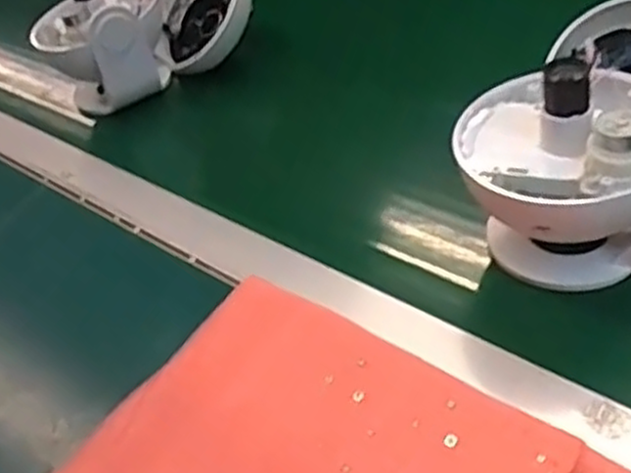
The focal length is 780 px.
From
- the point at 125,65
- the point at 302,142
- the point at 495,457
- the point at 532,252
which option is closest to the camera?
the point at 495,457

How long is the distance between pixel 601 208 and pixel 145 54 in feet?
1.405

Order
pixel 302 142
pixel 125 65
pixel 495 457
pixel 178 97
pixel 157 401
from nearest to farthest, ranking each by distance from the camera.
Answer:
1. pixel 495 457
2. pixel 157 401
3. pixel 125 65
4. pixel 178 97
5. pixel 302 142

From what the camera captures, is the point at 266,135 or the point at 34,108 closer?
the point at 34,108

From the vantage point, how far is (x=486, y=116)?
46.0 centimetres

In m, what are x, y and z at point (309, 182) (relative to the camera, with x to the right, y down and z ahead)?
(-0.007, -0.061, 0.875)

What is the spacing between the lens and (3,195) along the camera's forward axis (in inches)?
26.21

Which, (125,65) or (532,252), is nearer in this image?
(532,252)

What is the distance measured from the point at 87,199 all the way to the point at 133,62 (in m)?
0.146

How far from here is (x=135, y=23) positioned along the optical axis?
657 millimetres

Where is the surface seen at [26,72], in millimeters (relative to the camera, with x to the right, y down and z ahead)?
(-295, -167, 782)

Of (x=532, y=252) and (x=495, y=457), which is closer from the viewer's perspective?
(x=495, y=457)

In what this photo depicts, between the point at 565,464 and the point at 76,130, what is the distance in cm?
54.9

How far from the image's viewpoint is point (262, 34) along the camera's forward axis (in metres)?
0.698

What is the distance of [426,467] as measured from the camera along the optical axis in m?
0.364

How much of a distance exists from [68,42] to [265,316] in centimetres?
33.4

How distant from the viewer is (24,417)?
1.498 feet

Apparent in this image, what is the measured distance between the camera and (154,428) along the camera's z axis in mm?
407

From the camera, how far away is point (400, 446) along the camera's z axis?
1.229 feet

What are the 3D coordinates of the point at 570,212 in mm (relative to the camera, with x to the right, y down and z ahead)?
(129, -12, 397)

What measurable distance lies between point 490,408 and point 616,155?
0.138m

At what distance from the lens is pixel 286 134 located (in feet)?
2.631

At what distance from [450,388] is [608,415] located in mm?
74
